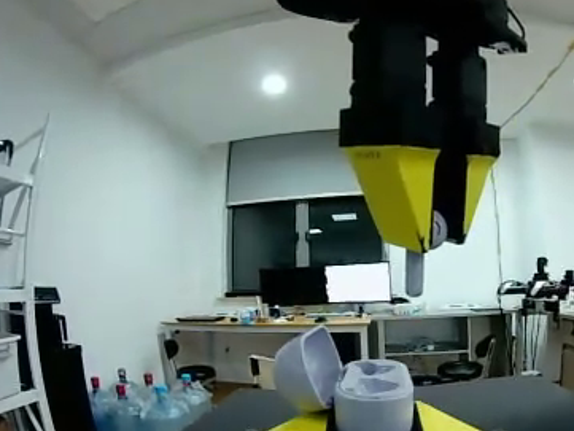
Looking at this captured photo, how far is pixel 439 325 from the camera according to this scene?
2.450m

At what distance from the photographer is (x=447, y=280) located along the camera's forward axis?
261.0 centimetres

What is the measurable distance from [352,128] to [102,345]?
7.732ft

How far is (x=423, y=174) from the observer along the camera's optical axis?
3.65 inches

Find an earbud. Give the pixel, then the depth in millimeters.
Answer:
[414, 269], 118 millimeters

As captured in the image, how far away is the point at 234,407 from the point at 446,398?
0.398 metres

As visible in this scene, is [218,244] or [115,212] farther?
[218,244]

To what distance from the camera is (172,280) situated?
9.191ft

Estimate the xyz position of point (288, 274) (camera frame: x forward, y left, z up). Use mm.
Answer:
(2753, -10, -483)

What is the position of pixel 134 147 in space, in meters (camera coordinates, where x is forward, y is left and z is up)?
(2.448, 1.233, 0.577)

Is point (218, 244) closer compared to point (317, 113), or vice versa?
point (317, 113)

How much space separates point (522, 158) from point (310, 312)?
2473 millimetres

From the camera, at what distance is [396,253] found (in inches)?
111.15

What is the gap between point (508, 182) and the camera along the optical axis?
266.6 cm

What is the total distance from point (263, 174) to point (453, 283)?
6.853ft

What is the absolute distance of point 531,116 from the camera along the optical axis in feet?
7.843

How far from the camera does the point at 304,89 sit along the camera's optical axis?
251.8 centimetres
